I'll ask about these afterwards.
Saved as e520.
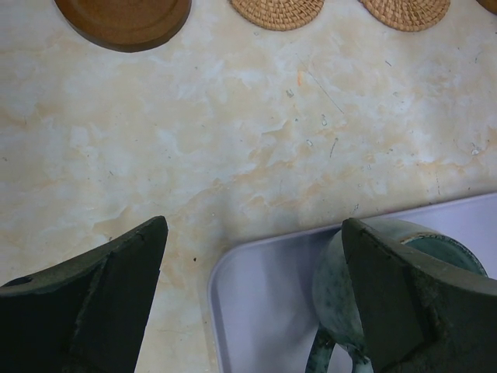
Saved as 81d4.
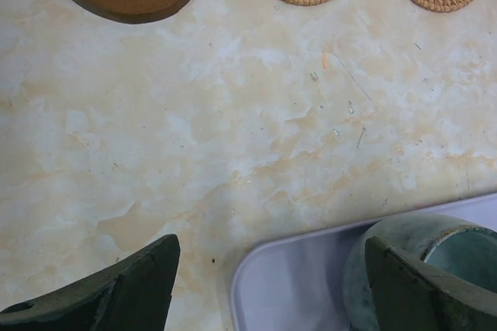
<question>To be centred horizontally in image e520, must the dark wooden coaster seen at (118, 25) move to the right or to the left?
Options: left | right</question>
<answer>right</answer>
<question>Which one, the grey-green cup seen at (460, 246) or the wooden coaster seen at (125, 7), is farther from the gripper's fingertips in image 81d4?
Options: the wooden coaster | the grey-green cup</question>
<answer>the wooden coaster</answer>
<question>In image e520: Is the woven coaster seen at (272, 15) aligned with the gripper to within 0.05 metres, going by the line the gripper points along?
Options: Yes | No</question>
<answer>Yes</answer>
